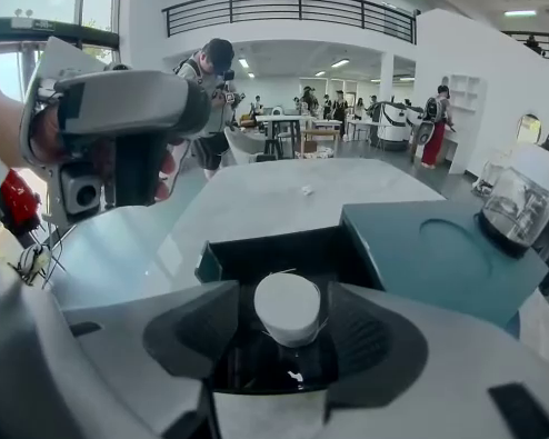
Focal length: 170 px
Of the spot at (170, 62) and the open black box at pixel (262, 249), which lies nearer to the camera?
The open black box at pixel (262, 249)
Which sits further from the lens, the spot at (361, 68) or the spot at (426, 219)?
The spot at (361, 68)
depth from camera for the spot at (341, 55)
2.68 meters
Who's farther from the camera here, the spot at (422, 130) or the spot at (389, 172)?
The spot at (422, 130)
